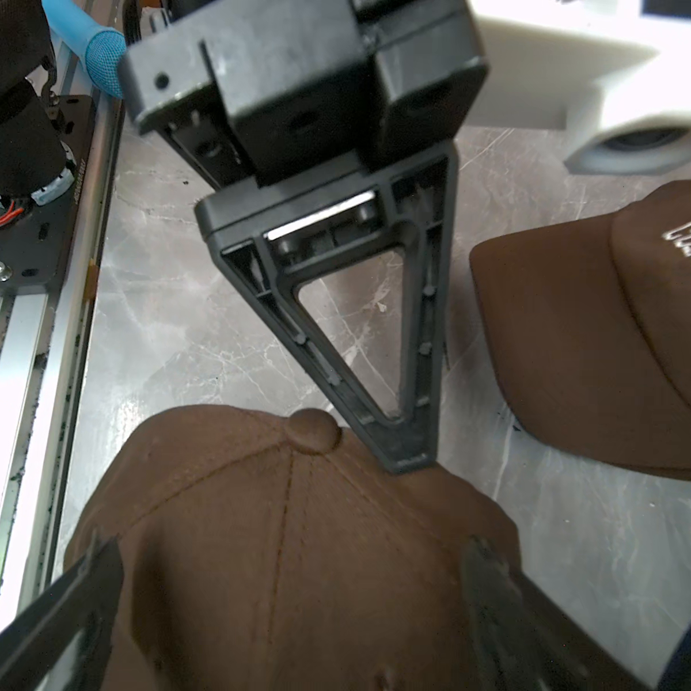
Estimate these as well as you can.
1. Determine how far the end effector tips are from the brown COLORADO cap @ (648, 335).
236 millimeters
